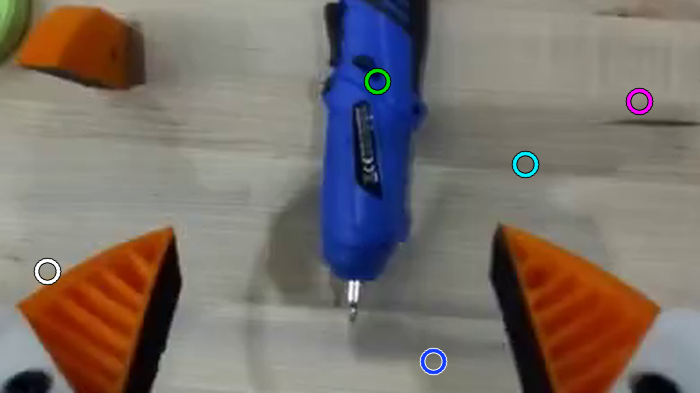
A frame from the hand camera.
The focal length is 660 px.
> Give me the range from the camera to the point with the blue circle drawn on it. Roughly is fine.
0.39 m
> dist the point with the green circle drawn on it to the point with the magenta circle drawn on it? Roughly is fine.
0.15 m
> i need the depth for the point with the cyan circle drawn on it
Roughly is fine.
0.38 m
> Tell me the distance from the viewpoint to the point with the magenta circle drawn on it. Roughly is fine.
0.38 m
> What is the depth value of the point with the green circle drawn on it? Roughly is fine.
0.34 m
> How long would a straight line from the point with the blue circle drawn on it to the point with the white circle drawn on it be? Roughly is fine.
0.24 m
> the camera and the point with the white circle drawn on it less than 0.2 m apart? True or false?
false
